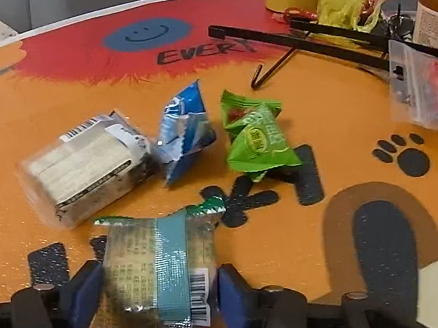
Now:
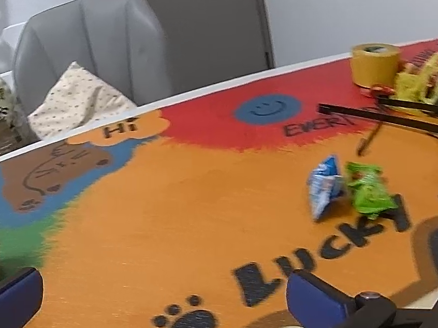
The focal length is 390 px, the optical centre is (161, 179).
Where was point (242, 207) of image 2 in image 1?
hidden
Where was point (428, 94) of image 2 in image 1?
[362, 22]
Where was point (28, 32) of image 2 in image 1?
out of view
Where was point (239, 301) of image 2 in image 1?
hidden
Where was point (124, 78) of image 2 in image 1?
[22, 16]
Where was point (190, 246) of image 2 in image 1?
out of view
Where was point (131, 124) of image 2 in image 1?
out of view
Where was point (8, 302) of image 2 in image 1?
on the gripper
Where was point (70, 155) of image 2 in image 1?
out of view
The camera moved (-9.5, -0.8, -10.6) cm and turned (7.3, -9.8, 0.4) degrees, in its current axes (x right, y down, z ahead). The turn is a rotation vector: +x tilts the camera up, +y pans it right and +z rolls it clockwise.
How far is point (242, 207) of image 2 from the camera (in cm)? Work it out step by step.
In image 1: hidden, so can't triangulate
Depth ≈ 37.1 cm
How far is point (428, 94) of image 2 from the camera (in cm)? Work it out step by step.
In image 1: (362, 22)
Lens distortion: too large to triangulate
Depth ≈ 41.7 cm
